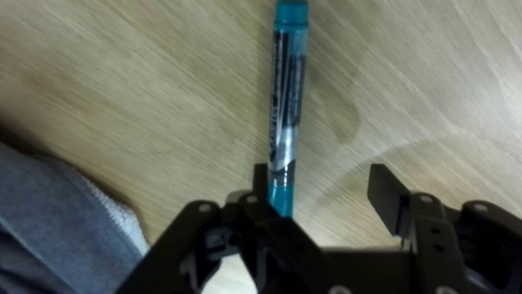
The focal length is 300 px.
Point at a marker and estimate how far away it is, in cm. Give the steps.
Position in the image: (285, 102)
Edge pixels: (271, 107), (301, 108)
Apparent size = √((301 − 271)² + (108 − 107)²) = 30 px
Physical size ≈ 1.4 cm
Depth = focal length × physical size / apparent size = 300 × 1.4 / 30 = 14.0 cm
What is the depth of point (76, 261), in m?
0.17
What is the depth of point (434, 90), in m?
0.16
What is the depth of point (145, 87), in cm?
15.5
